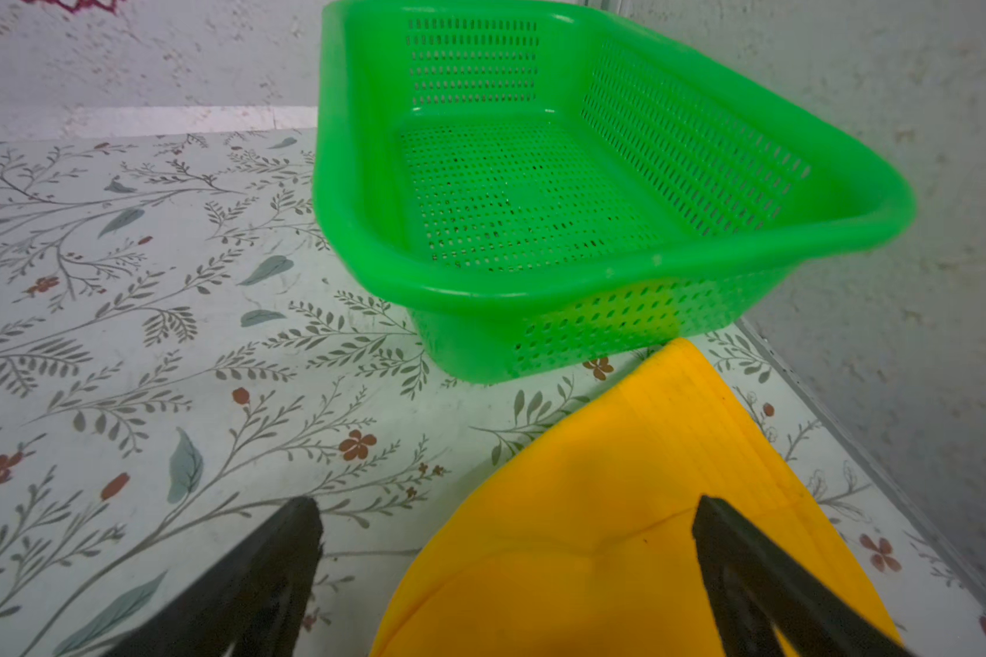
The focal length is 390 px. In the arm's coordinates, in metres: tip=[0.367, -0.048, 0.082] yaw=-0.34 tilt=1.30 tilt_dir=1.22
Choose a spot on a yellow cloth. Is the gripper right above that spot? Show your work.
Yellow cloth: pixel (558, 567)
Where the gripper would land: (502, 581)
Offset right in the picture ≈ 0.019 m
Offset up in the picture ≈ 0.006 m
Picture right, in the arm's axes = (cos(yaw), sin(yaw)) = (cos(-0.34), sin(-0.34)) = (0.943, -0.333)
Picture up, in the arm's axes = (-sin(yaw), cos(yaw)) = (0.333, 0.943)
Move = offset right × picture right + offset up × picture up = 0.019 × (0.943, -0.333) + 0.006 × (0.333, 0.943) = (0.020, -0.001) m
Target = tip + move = (0.367, -0.048) + (0.020, -0.001) = (0.387, -0.049) m
Length of the move = √(0.020² + (-0.001)²) = 0.02002 m
Lined up (within 0.02 m)? 0.02002 ≥ 0.02, so no
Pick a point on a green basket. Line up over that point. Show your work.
Green basket: pixel (569, 188)
Where the gripper would land: (502, 581)
Offset right in the picture ≈ 0.053 m
Offset up in the picture ≈ 0.276 m
Picture right, in the arm's axes = (cos(yaw), sin(yaw)) = (cos(-0.34), sin(-0.34)) = (0.943, -0.333)
Picture up, in the arm's axes = (-sin(yaw), cos(yaw)) = (0.333, 0.943)
Move = offset right × picture right + offset up × picture up = 0.053 × (0.943, -0.333) + 0.276 × (0.333, 0.943) = (0.142, 0.243) m
Target = tip + move = (0.367, -0.048) + (0.142, 0.243) = (0.509, 0.195) m
Length of the move = √(0.142² + 0.243²) = 0.281 m
Lined up to begin with (within 0.02 m)? 0.281 ≥ 0.02, so no
